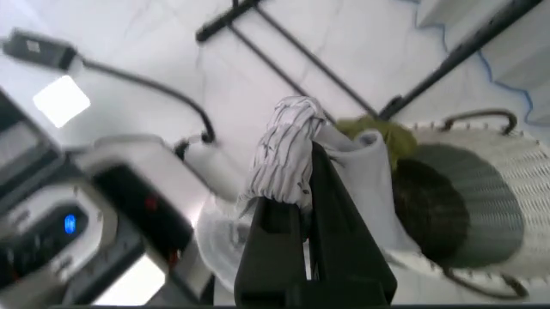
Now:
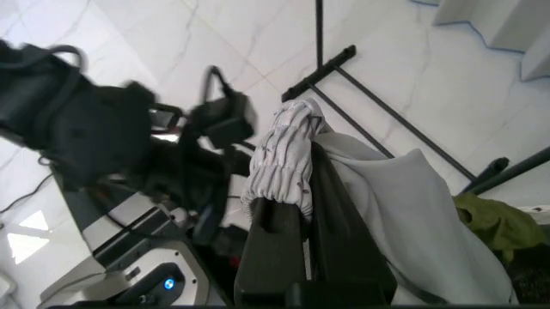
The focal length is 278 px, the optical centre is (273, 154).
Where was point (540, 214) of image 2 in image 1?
[418, 131]
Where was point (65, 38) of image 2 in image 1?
out of view
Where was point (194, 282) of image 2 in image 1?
[99, 218]
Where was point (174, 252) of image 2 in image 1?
[71, 187]
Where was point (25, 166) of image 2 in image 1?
out of view
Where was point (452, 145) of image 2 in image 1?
[359, 85]
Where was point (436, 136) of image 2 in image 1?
[346, 76]
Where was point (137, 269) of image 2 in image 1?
[27, 211]
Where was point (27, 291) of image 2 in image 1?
out of view
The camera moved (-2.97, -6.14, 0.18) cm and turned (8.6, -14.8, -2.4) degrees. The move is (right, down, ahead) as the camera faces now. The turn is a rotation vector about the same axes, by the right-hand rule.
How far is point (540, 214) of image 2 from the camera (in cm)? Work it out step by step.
Match in image 1: (418, 131)
Lens distortion: too large to triangulate
Depth: about 48.6 cm
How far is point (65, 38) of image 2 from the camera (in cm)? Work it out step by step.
Match in image 1: out of view, so can't triangulate
Depth: about 152.7 cm
